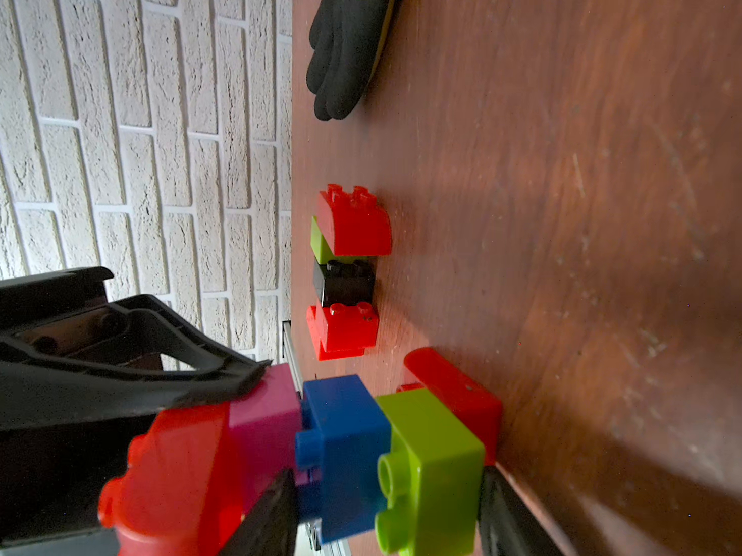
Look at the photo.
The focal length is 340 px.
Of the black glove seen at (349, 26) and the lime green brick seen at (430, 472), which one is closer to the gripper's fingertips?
the lime green brick
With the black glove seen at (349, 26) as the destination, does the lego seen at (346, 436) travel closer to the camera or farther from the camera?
farther
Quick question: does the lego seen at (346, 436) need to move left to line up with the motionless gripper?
no
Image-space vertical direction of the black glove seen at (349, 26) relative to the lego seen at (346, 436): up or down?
up
